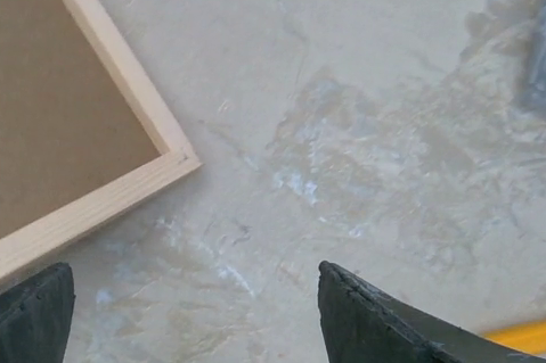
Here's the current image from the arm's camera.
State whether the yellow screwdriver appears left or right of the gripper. right
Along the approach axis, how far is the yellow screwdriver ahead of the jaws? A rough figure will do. 2 inches
